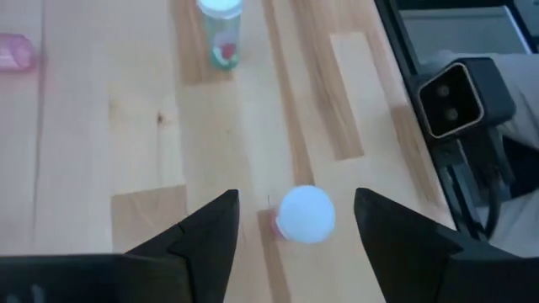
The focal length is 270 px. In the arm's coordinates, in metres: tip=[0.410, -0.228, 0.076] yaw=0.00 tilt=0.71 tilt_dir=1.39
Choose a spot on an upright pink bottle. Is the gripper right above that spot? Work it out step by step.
Upright pink bottle: pixel (305, 214)
Going straight down, the gripper lands at: (289, 207)
Offset right in the picture ≈ 0.007 m
Offset up in the picture ≈ -0.003 m
Picture right, in the arm's axes = (cos(yaw), sin(yaw)) = (cos(0.00), sin(0.00)) = (1.000, 0.000)
Picture up, in the arm's axes = (-sin(yaw), cos(yaw)) = (0.000, 1.000)
Move = offset right × picture right + offset up × picture up = 0.007 × (1.000, 0.000) + (-0.003) × (0.000, 1.000) = (0.007, -0.003) m
New position = tip + move = (0.410, -0.228) + (0.007, -0.003) = (0.417, -0.231) m
Length of the move = √(0.007² + (-0.003)²) = 0.008 m
Lined up (within 0.02 m)? 0.008 < 0.02, so yes
